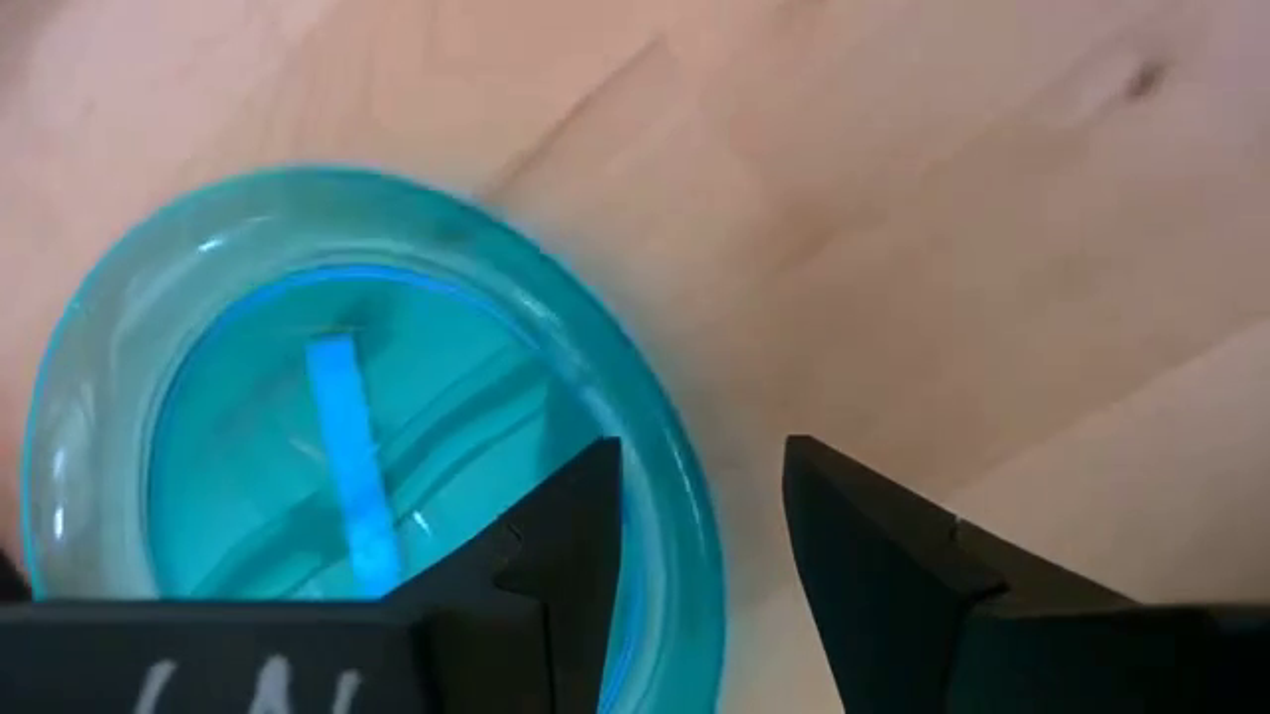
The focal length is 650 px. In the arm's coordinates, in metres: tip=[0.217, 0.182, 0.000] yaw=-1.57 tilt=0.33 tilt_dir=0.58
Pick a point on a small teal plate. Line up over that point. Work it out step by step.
Small teal plate: pixel (298, 457)
Spot straight below the gripper: (706, 461)
Error right in the picture ≈ -0.090 m
Error up in the picture ≈ -0.003 m
Picture right, in the arm's axes = (cos(yaw), sin(yaw)) = (cos(-1.57), sin(-1.57)) = (0.001, -1.000)
Picture up, in the arm's axes = (-sin(yaw), cos(yaw)) = (1.000, 0.001)
Move = error right × picture right + error up × picture up = -0.090 × (0.001, -1.000) + (-0.003) × (1.000, 0.001) = (-0.003, 0.090) m
Target = tip + move = (0.217, 0.182) + (-0.003, 0.090) = (0.214, 0.272) m
Distance to move = √((-0.003)² + 0.090²) = 0.090 m
Lined up before moving (within 0.02 m)? 0.090 ≥ 0.02, so no
